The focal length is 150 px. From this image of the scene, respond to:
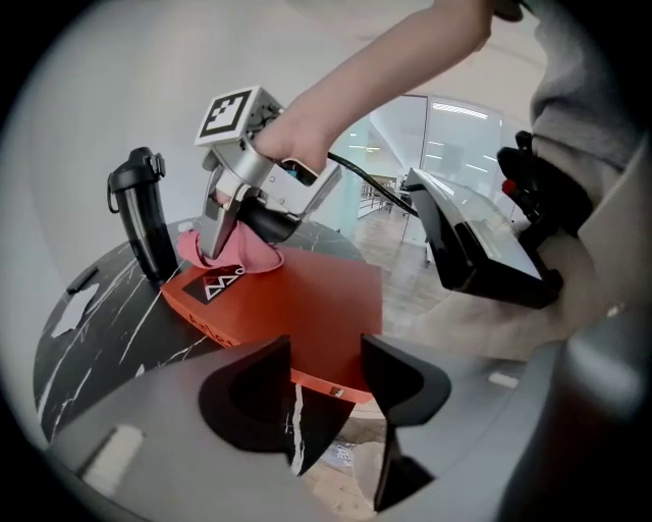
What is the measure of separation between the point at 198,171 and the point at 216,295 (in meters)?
0.75

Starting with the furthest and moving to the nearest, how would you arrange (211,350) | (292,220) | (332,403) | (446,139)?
(446,139) → (292,220) → (211,350) → (332,403)

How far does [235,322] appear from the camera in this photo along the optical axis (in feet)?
0.39

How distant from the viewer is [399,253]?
2.00 meters

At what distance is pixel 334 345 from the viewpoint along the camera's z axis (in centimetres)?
11.1

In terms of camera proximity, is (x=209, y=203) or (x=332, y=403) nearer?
(x=332, y=403)

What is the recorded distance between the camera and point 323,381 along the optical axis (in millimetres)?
88

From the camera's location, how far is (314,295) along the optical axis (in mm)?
160

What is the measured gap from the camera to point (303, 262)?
21.5cm

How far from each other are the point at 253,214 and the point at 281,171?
0.08 m

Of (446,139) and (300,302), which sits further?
(446,139)

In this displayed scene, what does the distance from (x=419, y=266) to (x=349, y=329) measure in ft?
6.50

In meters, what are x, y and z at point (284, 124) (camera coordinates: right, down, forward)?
(-0.036, -0.122, 0.109)

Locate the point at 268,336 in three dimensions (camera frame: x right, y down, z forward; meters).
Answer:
(-0.046, 0.061, 0.112)

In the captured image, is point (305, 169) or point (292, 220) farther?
point (292, 220)

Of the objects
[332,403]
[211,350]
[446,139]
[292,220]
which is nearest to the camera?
[332,403]

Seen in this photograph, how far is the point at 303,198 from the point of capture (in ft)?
0.43

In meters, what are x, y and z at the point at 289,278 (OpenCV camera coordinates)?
(-0.043, 0.022, 0.180)

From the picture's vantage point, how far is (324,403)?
0.309 feet

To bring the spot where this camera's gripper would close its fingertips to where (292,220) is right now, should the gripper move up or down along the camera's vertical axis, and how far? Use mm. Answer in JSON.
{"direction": "up", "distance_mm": 103}

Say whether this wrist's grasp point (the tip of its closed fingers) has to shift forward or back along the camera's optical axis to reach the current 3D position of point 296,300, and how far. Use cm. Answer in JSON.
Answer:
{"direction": "forward", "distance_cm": 4.1}

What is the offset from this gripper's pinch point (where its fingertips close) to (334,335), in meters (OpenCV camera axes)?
(0.000, 0.008, 0.008)

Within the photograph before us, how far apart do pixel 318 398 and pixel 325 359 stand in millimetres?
37

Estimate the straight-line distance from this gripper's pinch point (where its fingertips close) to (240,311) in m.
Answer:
0.09

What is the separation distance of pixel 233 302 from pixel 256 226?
0.10 metres

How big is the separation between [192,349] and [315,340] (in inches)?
5.16

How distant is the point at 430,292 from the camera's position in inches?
53.12
